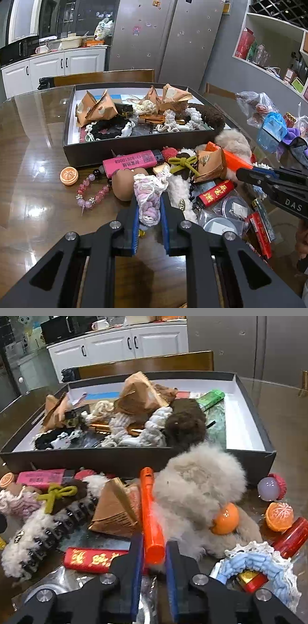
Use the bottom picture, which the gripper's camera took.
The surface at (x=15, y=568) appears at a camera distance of 12.0 centimetres.
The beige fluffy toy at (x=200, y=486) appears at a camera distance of 11.8 centimetres.
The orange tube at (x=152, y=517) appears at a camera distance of 12.2 centimetres.
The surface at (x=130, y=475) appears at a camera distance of 19.7 centimetres.
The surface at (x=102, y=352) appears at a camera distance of 152.3 centimetres.
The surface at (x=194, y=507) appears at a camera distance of 11.3 centimetres.
